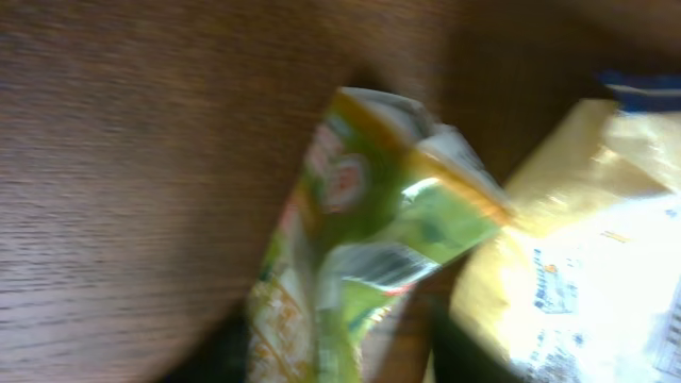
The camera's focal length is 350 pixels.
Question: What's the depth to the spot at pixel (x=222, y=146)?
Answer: Roughly 119mm from the viewpoint.

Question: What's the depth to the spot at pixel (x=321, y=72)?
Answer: Roughly 116mm from the viewpoint.

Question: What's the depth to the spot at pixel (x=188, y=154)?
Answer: Roughly 118mm from the viewpoint.

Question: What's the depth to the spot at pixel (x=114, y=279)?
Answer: Roughly 130mm from the viewpoint.

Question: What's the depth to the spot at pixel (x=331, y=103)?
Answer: Roughly 114mm from the viewpoint.

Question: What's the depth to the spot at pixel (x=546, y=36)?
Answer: Roughly 124mm from the viewpoint.

